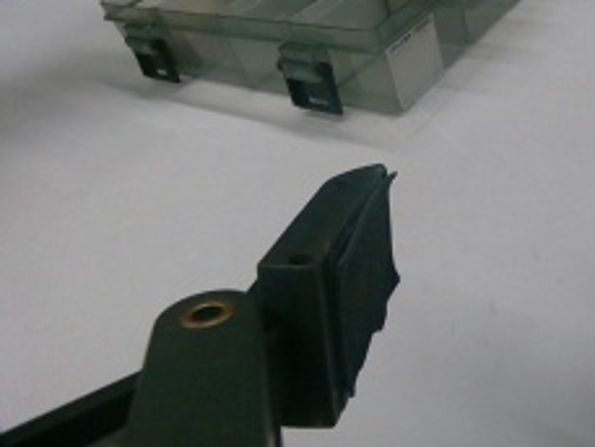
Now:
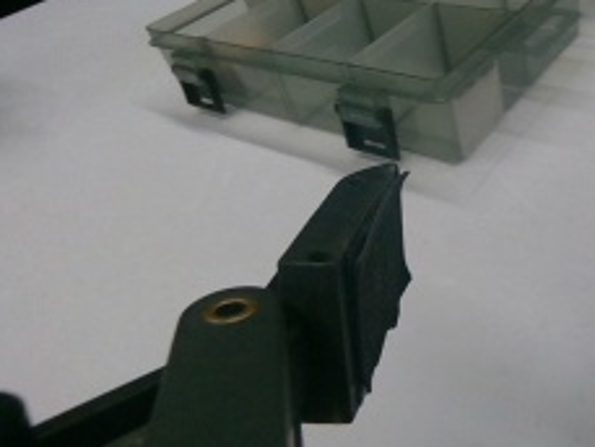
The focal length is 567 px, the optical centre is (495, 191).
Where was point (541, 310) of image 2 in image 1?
[465, 238]
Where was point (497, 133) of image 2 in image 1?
[438, 88]
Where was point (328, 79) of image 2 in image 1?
[270, 38]
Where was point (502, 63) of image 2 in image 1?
[438, 18]
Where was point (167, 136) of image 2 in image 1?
[124, 106]
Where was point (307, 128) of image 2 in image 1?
[259, 93]
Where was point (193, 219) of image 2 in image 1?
[145, 177]
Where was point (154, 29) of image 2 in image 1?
[109, 4]
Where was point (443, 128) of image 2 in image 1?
[383, 84]
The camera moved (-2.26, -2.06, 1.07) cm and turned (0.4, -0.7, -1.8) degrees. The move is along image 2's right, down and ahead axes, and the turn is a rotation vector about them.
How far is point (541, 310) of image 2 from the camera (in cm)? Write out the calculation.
Match in image 1: (465, 238)
Lens distortion: small
With the camera's turn undone = (465, 238) rotated by (-0.4, 0.7, 1.8) degrees = (470, 241)
Parallax in x = 470 − 541 = -71 px
Pixels from centre = 470 − 495 = -25 px
Depth = (focal length × move right − pixels from centre × move ahead) / parallax = (567 × (-2.26) − (-25) × 1.07) / (-71) = (-1281.42 − (-26.75)) / (-71) = -1254.67 / (-71) = 17.7 cm
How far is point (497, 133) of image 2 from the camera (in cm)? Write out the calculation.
Match in image 1: (438, 88)
Lens distortion: small
With the camera's turn undone = (438, 88) rotated by (-0.4, 0.7, 1.8) degrees = (448, 91)
Parallax in x = 448 − 497 = -49 px
Pixels from centre = 448 − 495 = -47 px
Depth = (focal length × move right − pixels from centre × move ahead) / parallax = (567 × (-2.26) − (-47) × 1.07) / (-49) = (-1281.42 − (-50.29)) / (-49) = -1231.13 / (-49) = 25.1 cm
